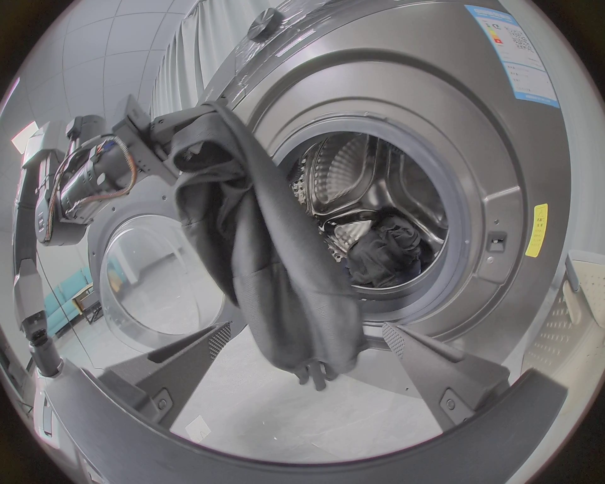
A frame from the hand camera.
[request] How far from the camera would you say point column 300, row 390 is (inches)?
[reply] 16 inches
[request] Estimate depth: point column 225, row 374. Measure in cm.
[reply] 49 centimetres
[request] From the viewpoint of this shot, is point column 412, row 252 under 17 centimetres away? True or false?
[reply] false
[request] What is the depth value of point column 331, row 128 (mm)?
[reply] 161 millimetres
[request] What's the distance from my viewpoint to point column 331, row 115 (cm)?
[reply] 15 centimetres
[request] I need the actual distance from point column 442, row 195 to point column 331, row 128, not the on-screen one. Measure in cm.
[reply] 14 centimetres
